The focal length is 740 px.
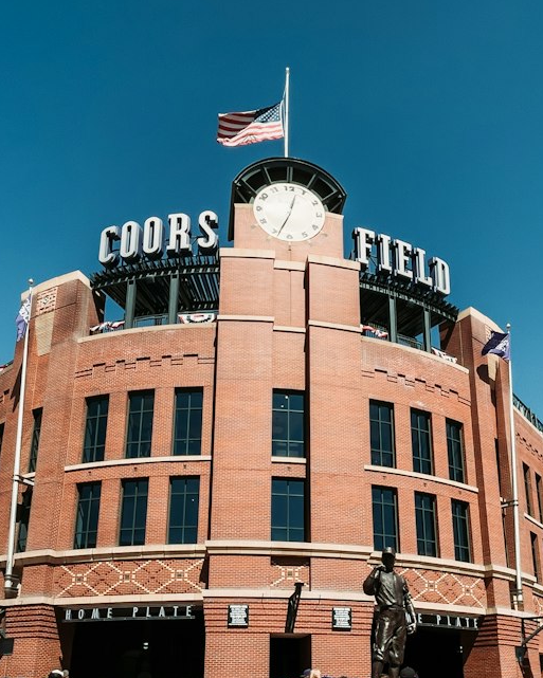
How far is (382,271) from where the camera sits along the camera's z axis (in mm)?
34360

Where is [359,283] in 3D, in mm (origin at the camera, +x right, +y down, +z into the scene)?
(3824, -2313, 32457)

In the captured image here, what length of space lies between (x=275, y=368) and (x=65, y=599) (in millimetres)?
11128

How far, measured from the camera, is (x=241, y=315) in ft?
91.3

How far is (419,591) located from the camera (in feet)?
85.5

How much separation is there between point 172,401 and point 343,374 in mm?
6461

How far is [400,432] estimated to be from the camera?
1122 inches

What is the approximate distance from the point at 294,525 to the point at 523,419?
15.3 metres

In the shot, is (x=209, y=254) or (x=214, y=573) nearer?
(x=214, y=573)

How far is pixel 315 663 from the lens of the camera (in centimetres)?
2301

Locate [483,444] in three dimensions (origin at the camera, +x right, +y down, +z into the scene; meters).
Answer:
(8.86, 4.45, 30.48)

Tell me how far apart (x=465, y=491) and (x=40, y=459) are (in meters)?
16.7

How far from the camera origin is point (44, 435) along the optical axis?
28.2 meters

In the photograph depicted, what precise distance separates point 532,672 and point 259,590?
14.1 meters

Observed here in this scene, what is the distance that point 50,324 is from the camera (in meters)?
30.7

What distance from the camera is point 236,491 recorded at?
25127 mm

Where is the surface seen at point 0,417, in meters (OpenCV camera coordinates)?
(-11.35, 3.34, 31.20)

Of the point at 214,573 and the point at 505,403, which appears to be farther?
the point at 505,403

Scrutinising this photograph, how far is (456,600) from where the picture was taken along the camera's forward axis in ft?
89.0

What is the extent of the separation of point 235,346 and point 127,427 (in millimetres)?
5121

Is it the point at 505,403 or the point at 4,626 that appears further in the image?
the point at 505,403
